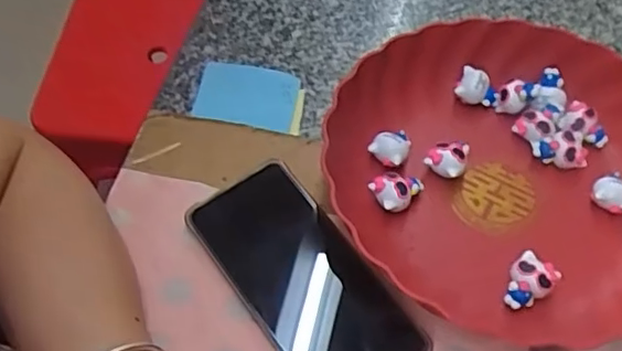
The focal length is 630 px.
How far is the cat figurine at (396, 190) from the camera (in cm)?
42.1
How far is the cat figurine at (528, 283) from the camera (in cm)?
38.7
